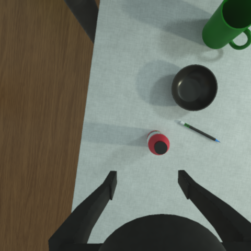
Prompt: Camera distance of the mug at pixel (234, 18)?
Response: ~34.1 cm

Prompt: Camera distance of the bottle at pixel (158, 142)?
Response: ~31.3 cm

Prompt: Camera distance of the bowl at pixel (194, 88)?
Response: ~39.1 cm

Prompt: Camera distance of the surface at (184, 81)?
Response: ~39.3 cm

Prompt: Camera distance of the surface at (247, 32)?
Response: ~29.5 cm

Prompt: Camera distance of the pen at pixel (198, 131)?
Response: ~39.7 cm

